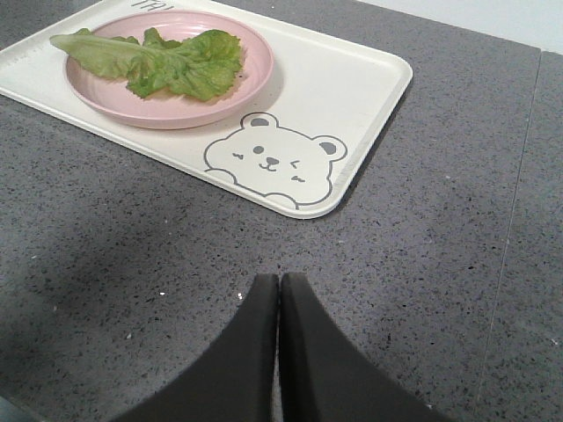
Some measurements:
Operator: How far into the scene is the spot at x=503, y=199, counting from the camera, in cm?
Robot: Roughly 37 cm from the viewpoint.
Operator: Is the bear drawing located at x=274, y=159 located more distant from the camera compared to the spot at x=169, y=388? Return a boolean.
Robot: True
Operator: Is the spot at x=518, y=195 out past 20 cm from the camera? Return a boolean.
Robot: True
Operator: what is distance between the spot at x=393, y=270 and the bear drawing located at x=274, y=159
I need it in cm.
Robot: Estimated: 14 cm.
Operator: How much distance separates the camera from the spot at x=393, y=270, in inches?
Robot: About 12 in.
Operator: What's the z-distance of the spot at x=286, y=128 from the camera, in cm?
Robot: Maybe 41 cm.
